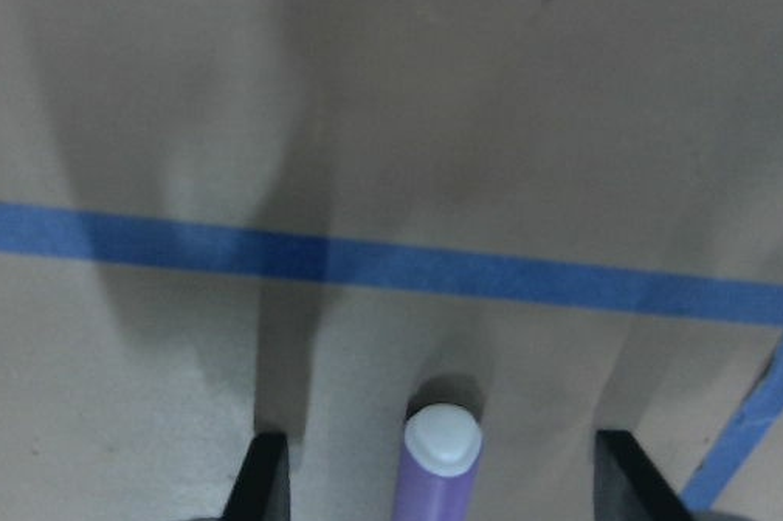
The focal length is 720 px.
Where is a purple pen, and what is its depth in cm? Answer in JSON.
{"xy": [444, 438], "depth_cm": 14.6}
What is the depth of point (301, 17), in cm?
10.7
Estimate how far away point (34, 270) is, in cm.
13.1
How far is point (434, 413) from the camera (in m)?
0.15
